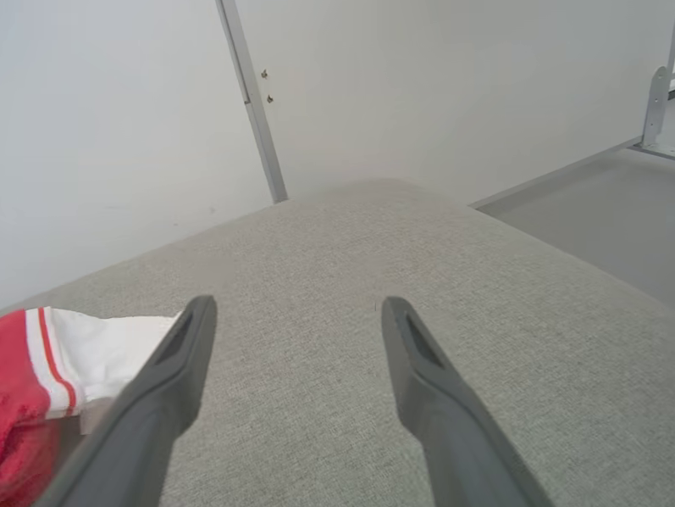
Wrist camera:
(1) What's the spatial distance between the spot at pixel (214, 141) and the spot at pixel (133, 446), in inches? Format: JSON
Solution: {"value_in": 22.4}
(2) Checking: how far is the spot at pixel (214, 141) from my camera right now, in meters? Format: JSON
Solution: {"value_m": 0.584}
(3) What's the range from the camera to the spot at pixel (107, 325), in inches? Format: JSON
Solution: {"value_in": 11.7}
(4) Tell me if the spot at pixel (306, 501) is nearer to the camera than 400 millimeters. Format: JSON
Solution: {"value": true}
